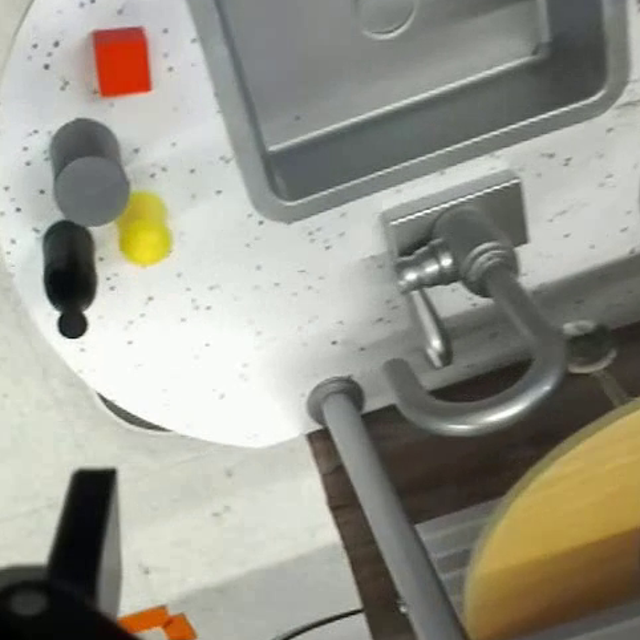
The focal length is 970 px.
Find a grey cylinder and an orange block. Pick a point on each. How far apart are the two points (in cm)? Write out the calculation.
Grey cylinder: pixel (90, 181), depth ≈ 53.2 cm
Orange block: pixel (120, 45), depth ≈ 54.3 cm
Offset across the image ≈ 7.9 cm
Depth offset = 54.3 − 53.2 = 1.1 cm
Distance = √(offset across the image² + depth offset²) = √(7.9² + 1.1²) = 8.0 cm
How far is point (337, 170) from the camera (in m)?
0.665
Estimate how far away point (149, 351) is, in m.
0.671
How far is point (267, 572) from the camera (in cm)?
158.9
